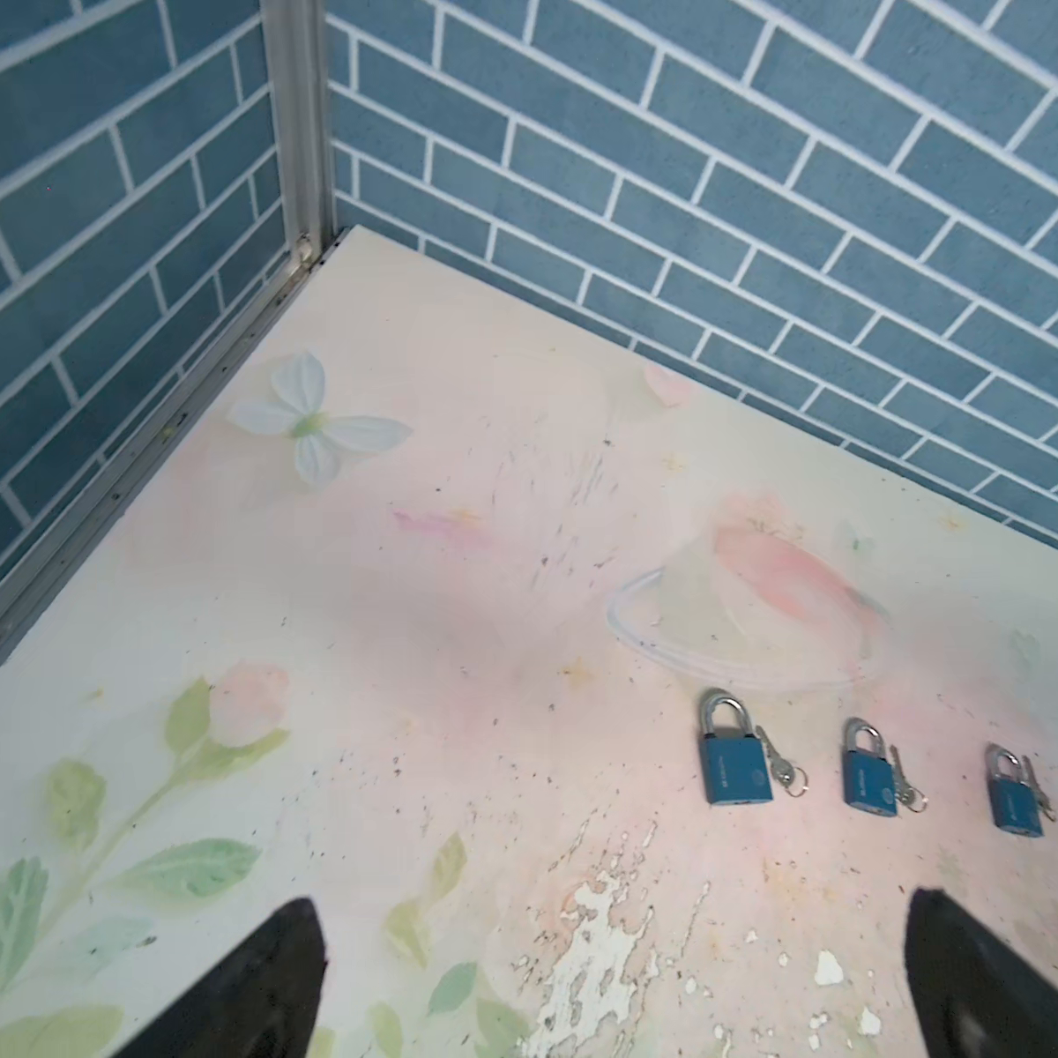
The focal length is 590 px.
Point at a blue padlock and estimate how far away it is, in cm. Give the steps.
Position in the image: (735, 762)
Endpoints: (728, 694), (740, 803)
Apparent size = √((740 − 728)² + (803 − 694)²) = 110 px
Actual size ≈ 7.4 cm
Depth = focal length × actual size ÷ apparent size = 590 × 7.4 ÷ 110 = 39.7 cm
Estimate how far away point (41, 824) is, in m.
0.28
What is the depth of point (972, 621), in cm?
57.2
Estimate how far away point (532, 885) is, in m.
0.34
